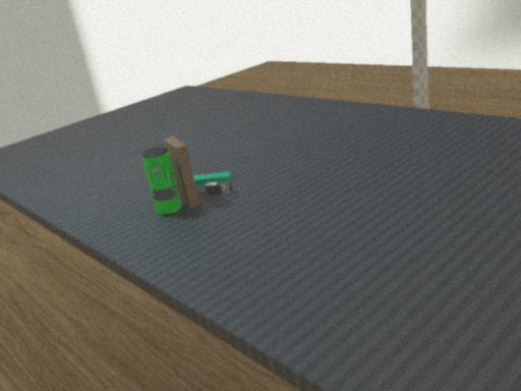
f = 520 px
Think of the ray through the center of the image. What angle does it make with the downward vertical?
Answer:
65°
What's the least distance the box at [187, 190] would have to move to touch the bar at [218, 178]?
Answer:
3.8 centimetres
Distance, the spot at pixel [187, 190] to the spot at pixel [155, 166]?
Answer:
8.8 centimetres
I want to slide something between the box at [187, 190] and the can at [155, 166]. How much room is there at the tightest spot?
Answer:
1.1 centimetres
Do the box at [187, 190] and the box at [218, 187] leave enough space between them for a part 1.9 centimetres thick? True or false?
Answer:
True
